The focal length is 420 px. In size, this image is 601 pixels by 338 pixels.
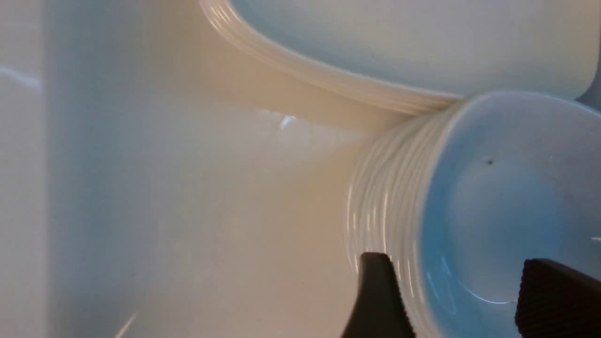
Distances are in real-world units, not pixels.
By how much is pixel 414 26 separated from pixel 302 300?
0.175 metres

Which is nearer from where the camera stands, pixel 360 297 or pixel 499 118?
pixel 360 297

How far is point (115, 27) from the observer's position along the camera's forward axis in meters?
0.245

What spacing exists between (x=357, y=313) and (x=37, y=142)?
210mm

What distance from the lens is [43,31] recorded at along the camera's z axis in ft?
0.755

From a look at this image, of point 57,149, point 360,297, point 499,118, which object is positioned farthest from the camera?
point 57,149

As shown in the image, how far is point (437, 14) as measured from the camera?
228mm

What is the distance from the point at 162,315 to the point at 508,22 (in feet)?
0.848

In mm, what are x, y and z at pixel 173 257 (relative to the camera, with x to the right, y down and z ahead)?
(-75, 49, 248)

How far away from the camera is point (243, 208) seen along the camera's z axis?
264mm

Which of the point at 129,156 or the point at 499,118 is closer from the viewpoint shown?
the point at 499,118

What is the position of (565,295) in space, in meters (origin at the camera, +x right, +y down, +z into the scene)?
(0.057, 0.026, 0.093)

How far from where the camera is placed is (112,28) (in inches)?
9.61

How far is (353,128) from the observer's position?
0.275m

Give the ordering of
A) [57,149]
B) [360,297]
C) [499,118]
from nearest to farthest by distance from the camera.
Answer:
[360,297] → [499,118] → [57,149]

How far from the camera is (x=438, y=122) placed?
186mm

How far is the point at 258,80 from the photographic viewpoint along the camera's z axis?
0.871 ft

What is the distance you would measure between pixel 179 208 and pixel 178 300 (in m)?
0.053

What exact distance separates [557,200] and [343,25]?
135 mm

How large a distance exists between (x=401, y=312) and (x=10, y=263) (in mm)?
211

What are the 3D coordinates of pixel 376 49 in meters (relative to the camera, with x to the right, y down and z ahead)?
(0.038, -0.064, 0.220)

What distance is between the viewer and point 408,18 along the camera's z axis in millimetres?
224
